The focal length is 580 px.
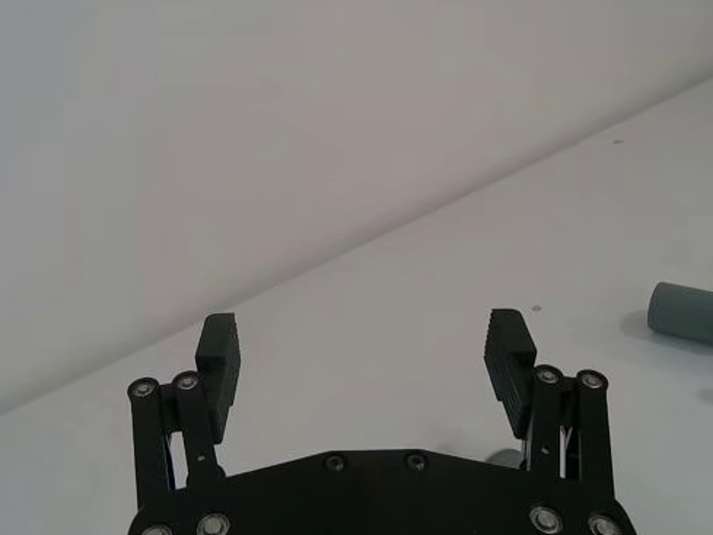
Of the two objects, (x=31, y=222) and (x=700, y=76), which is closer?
(x=31, y=222)

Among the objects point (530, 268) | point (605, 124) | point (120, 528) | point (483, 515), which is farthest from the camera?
point (605, 124)

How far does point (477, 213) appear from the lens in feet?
1.454

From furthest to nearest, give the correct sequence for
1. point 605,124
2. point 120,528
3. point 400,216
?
1. point 605,124
2. point 400,216
3. point 120,528

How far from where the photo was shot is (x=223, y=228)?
36.5cm

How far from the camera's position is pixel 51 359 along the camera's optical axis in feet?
1.113

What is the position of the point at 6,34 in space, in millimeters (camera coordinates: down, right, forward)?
(-107, -160, 256)

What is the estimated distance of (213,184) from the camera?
13.72 inches

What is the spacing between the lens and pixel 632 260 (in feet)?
1.214

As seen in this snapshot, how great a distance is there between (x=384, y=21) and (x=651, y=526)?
314mm

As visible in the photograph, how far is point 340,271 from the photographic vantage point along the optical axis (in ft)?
1.291

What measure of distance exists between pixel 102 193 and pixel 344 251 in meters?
0.183

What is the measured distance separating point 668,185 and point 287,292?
30.8 cm

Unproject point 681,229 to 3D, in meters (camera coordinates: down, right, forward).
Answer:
(-0.026, 0.222, 0.395)

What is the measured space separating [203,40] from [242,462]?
221mm

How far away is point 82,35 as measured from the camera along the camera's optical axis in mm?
274

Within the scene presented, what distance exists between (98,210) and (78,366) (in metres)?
0.105

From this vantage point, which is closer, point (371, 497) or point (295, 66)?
point (371, 497)

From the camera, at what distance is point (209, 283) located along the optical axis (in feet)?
1.233

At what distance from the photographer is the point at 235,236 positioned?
0.373m

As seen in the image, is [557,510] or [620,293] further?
[620,293]

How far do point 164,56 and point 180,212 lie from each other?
9.0 cm

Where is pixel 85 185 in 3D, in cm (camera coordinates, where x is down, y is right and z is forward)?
(-4.4, -14.6, 30.4)
